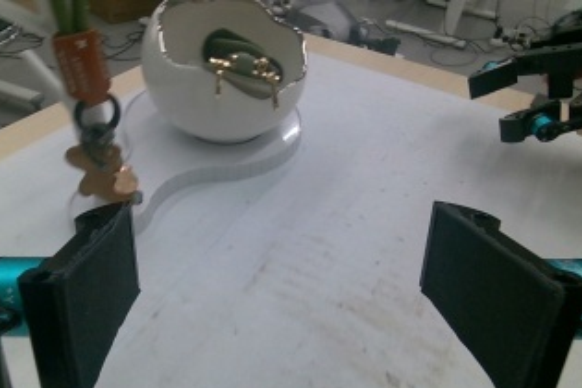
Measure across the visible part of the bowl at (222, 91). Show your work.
True span ~ 13.2 cm
Edge pixels: (143, 71), (305, 71)
Apparent span = 305 - 143 = 162 px
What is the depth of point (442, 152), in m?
0.403
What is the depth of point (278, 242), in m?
0.287
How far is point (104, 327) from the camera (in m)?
0.084
